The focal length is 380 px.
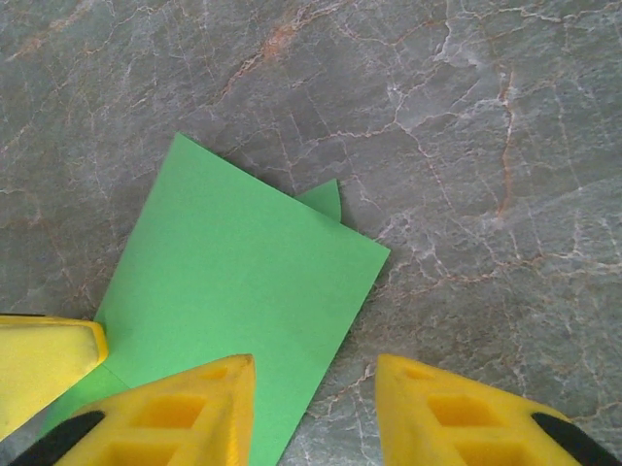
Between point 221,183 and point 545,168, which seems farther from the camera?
point 221,183

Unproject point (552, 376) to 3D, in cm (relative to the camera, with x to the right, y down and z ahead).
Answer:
(6.3, 3.9, 10.0)

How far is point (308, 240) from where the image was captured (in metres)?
0.126

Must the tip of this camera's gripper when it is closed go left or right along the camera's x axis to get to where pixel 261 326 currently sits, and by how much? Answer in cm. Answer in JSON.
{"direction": "left", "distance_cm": 1.9}

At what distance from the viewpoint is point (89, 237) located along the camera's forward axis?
179 mm

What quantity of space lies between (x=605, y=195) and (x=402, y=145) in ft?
0.185

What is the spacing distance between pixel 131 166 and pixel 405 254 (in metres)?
0.129

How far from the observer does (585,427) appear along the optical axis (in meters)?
0.096

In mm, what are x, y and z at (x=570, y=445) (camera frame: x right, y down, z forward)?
(38, 32, 55)

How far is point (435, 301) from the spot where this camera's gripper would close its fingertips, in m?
0.043

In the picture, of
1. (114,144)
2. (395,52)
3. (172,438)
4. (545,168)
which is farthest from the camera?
(114,144)

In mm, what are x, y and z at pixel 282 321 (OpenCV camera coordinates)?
(-11, 31, 128)

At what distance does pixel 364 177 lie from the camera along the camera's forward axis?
12.6 cm

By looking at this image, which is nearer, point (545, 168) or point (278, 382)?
point (545, 168)

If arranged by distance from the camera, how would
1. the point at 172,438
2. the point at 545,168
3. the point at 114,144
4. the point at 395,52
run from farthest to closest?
the point at 114,144 → the point at 395,52 → the point at 545,168 → the point at 172,438

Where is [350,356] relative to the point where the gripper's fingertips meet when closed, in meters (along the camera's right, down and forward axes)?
(0.011, 0.006, 0.029)

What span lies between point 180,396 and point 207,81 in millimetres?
129

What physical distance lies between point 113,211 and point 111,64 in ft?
0.240

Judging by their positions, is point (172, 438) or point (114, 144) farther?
point (114, 144)

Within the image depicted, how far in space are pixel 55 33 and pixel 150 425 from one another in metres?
0.226

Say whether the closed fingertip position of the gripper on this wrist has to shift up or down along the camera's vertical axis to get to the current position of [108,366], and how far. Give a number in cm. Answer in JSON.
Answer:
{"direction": "down", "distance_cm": 2.2}

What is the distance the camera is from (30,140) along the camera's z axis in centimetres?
20.6

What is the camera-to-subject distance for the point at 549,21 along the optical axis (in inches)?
4.23

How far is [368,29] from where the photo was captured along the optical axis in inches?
5.12

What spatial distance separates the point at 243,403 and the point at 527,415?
5.4 cm

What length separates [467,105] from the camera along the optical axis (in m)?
0.115

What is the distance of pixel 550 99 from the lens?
4.16 inches
